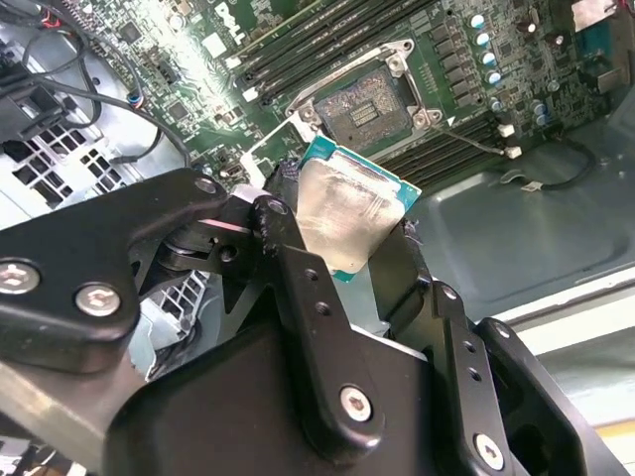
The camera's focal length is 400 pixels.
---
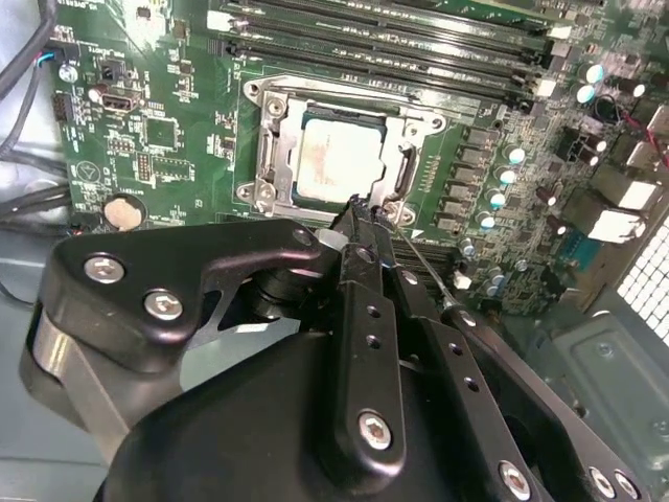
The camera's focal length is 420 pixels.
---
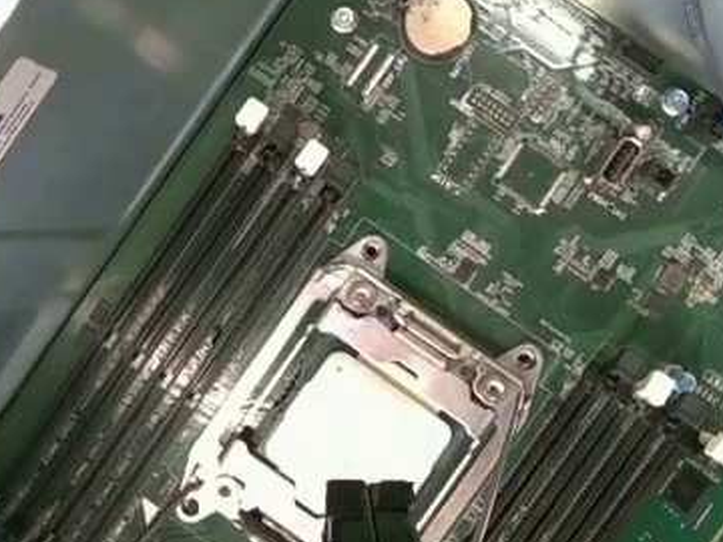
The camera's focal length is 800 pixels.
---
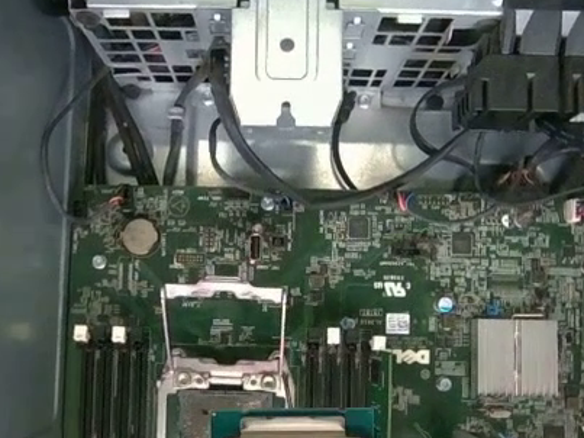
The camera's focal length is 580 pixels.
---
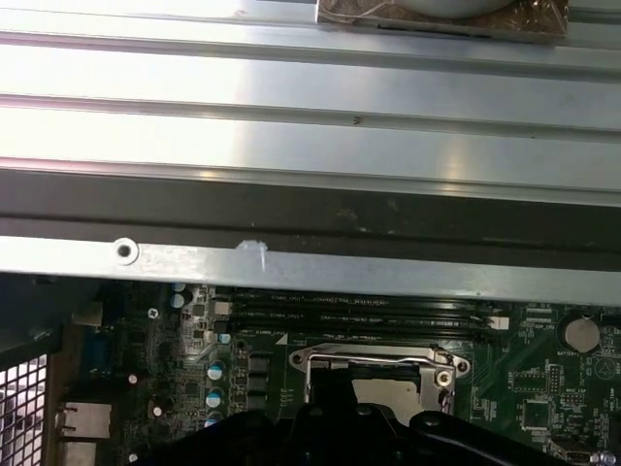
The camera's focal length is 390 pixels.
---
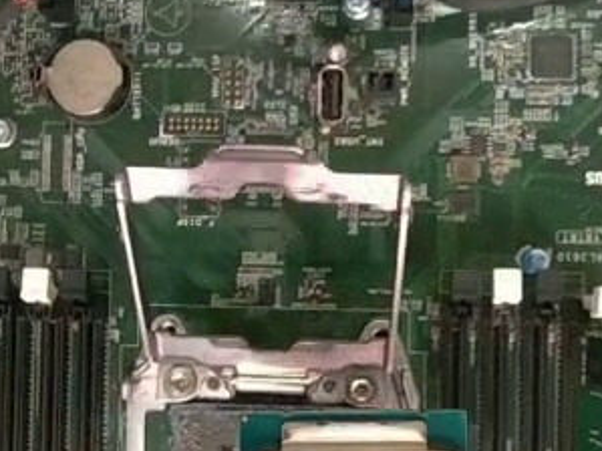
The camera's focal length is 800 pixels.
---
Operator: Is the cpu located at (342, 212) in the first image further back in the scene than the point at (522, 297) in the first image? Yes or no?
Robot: no
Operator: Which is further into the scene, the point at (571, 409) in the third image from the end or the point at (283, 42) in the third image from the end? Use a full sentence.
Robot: Seen from the camera, of the point at (571, 409) in the third image from the end and the point at (283, 42) in the third image from the end the further one is the point at (571, 409) in the third image from the end.
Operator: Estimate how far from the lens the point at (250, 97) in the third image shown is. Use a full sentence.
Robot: Measured from the camera, the point at (250, 97) in the third image shown is 23.5 cm away.
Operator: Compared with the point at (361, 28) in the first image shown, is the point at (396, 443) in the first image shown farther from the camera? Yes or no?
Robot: no
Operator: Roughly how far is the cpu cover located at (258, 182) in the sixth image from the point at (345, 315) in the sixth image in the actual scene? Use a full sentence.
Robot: The cpu cover located at (258, 182) in the sixth image and the point at (345, 315) in the sixth image are 4.1 cm apart.
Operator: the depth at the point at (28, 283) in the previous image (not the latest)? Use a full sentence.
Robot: From where the picture was taken, the point at (28, 283) in the previous image (not the latest) is about 12.3 cm away.
